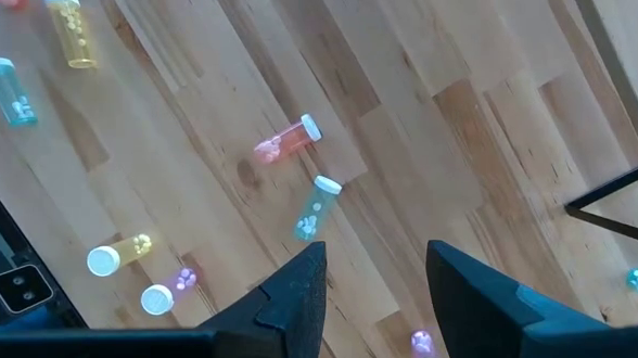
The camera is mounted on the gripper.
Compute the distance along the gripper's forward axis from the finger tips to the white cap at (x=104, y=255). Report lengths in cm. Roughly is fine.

18

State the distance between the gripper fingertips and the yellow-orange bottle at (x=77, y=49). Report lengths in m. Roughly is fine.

0.40

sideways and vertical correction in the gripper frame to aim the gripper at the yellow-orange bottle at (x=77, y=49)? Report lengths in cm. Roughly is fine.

28 left, 7 up

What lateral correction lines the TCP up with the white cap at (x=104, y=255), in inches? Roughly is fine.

9 left

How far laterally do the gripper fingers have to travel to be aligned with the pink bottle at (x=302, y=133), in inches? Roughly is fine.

2 left

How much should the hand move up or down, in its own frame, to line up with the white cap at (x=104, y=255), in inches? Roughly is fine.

4 down

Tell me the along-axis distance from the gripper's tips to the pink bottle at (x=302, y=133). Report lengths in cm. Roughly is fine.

25

